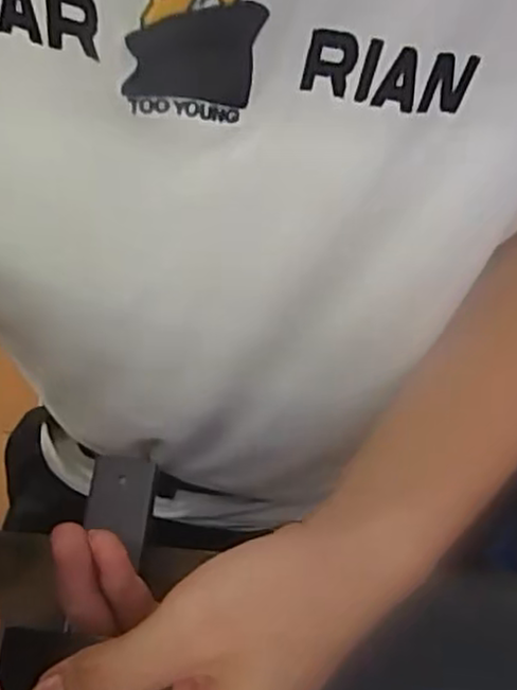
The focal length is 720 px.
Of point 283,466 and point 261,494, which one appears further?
point 261,494

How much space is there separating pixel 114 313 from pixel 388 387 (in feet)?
0.417

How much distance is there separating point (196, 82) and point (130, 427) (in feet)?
0.624

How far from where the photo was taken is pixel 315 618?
0.224 meters

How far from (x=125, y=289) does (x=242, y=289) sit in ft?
0.158

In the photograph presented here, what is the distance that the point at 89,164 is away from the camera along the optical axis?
0.262m

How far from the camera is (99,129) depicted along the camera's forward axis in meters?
0.253

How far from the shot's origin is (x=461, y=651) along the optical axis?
317 mm

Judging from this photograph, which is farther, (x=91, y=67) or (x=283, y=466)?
(x=283, y=466)

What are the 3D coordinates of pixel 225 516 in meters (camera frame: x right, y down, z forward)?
(-0.023, 0.119, 0.485)

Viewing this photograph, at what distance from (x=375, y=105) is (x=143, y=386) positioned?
16.8 cm

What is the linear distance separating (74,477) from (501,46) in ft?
1.337

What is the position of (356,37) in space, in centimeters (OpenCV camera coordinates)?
(2.9, -8.8, 23.4)

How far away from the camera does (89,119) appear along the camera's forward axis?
0.250 m

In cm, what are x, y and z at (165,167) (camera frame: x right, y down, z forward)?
(-3.2, -5.8, 26.4)

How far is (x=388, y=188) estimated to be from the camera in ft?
0.878

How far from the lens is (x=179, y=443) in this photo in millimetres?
383

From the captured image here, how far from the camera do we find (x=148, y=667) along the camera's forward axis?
0.214 meters

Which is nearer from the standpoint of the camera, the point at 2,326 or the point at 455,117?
the point at 455,117

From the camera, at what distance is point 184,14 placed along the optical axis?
8.93 inches

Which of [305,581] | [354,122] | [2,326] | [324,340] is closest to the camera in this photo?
[305,581]

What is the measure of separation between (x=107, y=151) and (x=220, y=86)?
0.145 ft

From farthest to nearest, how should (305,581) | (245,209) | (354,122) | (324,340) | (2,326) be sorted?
(2,326)
(324,340)
(245,209)
(354,122)
(305,581)
